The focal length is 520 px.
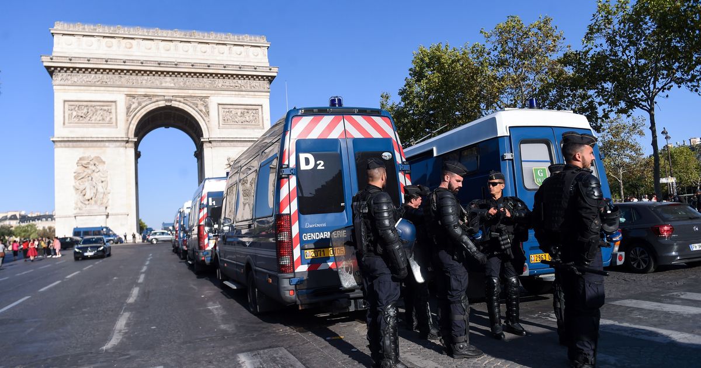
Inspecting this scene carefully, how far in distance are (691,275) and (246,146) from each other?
1589 inches

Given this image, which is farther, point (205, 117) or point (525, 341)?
point (205, 117)

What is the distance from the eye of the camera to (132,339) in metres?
6.70

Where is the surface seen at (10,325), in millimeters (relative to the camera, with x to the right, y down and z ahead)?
(-5336, 2216, 8203)

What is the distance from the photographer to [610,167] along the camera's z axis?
1810 inches

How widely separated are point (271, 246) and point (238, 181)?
274cm

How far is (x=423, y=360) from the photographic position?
4.84 metres

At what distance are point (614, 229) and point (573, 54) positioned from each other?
17.1 metres

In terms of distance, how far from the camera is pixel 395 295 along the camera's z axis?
4.56 meters

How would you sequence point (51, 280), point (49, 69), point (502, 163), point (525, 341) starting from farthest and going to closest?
1. point (49, 69)
2. point (51, 280)
3. point (502, 163)
4. point (525, 341)

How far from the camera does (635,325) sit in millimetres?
5621

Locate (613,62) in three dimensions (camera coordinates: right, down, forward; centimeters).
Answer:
(910, -419, 1805)

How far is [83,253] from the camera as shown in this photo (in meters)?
28.2

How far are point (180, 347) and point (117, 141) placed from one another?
136 ft

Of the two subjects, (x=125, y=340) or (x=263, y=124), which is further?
(x=263, y=124)

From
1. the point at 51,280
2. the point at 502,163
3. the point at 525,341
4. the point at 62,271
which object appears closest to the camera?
the point at 525,341

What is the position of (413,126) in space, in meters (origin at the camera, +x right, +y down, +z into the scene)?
(3.36, -3.05, 27.66)

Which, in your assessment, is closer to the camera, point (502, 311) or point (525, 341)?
point (525, 341)

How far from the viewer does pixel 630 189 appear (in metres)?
68.8

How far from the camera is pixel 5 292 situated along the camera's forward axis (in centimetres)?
1347

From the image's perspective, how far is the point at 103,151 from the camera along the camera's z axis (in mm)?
42812

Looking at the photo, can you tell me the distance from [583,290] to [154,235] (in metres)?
52.7

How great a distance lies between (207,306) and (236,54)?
40998 millimetres
